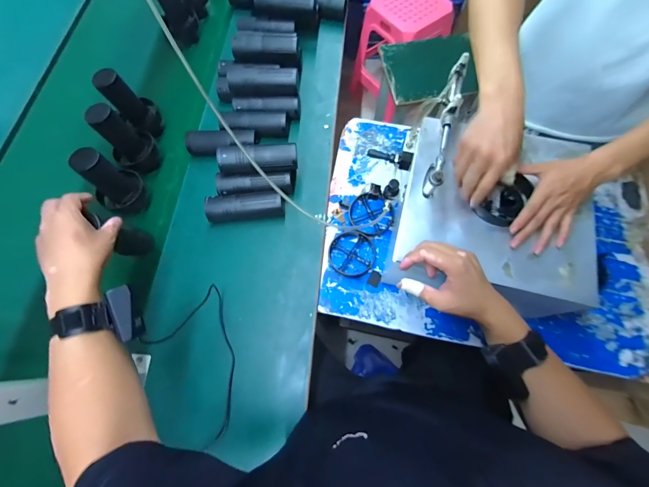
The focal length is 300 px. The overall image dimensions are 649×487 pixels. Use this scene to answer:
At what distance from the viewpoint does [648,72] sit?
516mm

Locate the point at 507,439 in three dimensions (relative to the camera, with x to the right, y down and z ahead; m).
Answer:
(0.216, 0.231, 0.350)

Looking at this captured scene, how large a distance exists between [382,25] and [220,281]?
1.387 meters

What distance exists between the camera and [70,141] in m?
1.156

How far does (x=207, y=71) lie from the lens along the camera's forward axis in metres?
0.873

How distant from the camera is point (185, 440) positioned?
481mm

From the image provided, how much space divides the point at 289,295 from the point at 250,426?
0.240m

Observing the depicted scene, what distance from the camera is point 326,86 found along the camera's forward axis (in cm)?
82.9

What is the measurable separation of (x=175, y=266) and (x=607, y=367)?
0.856 metres

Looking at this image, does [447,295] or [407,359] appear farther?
[407,359]

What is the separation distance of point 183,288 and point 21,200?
106.7 centimetres

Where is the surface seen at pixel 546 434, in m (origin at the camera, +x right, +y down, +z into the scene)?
(0.281, 0.241, 0.375)

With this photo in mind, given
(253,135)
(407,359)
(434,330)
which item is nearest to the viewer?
(434,330)

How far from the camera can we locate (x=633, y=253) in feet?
2.092

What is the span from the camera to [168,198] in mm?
791

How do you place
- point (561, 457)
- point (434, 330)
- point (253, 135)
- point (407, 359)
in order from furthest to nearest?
point (407, 359), point (253, 135), point (434, 330), point (561, 457)

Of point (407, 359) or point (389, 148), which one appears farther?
point (407, 359)

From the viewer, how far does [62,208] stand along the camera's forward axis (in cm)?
40.3

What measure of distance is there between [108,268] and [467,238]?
28.33 inches

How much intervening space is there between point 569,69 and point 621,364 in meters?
0.577

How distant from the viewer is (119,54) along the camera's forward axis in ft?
3.884

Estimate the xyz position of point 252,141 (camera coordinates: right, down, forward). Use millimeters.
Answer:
(-167, -238, 689)
